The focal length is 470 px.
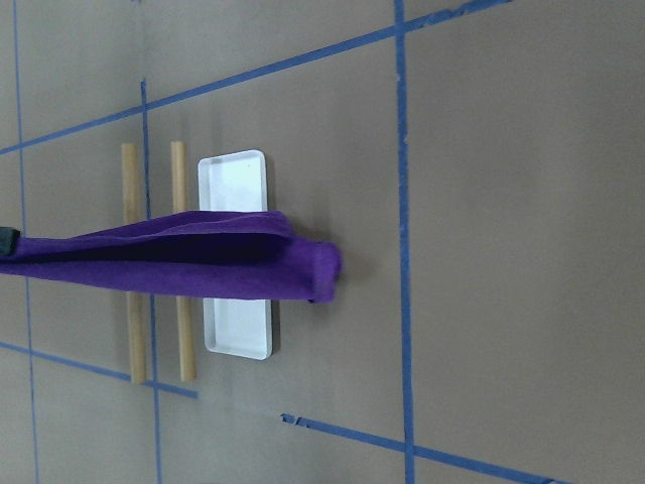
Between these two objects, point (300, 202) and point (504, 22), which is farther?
point (300, 202)

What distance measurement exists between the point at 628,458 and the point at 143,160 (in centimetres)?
65.9

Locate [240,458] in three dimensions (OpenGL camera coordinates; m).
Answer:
(-0.106, -0.277, -0.592)

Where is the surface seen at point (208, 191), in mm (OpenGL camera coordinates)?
(-149, 64, -601)

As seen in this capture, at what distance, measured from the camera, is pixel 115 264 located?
0.463m

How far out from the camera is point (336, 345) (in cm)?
49.9

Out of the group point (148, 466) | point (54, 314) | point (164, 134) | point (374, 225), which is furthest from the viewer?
point (54, 314)

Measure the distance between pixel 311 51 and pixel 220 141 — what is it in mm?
166

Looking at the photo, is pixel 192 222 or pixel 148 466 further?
pixel 148 466

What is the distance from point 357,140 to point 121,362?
533 mm

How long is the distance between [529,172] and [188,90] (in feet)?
1.456

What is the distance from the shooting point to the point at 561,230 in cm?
36.8

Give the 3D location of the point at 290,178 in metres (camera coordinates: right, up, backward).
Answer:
(-0.037, 0.069, -0.524)

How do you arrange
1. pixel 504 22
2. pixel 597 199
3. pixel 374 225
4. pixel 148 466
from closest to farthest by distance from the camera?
pixel 597 199
pixel 504 22
pixel 374 225
pixel 148 466

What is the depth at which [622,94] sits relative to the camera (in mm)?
340

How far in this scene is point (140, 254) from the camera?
1.558 ft

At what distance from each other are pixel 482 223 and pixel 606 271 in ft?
0.328

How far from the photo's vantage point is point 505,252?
15.49 inches

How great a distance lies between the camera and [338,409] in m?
0.501

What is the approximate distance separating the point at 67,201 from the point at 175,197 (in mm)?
452

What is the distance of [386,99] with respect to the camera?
451 millimetres

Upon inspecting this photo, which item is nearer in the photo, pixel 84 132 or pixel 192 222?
pixel 192 222

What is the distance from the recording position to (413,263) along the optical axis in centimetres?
44.3
